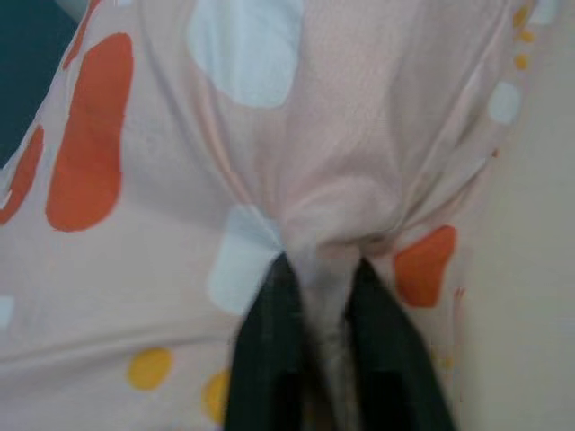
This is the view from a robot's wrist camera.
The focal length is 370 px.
Query: Tell me the distance from the viewpoint to pixel (260, 182).
(A) 6.7 cm
(B) 9.9 cm
Result: B
Query: Say the depth of pixel (179, 134).
(A) 10.6 cm
(B) 3.3 cm
(C) 5.9 cm
Result: A
Query: What's the camera depth reading for pixel (116, 152)?
(A) 11.5 cm
(B) 6.5 cm
Result: A
Query: Of pixel (459, 136) and pixel (371, 23), which is a longer way from the camera?
(A) pixel (459, 136)
(B) pixel (371, 23)
Result: A
Query: Checking: how far is pixel (326, 297) from pixel (170, 410)?
(A) 5.0 cm
(B) 10.0 cm
(C) 19.8 cm
(D) 39.2 cm
Result: A
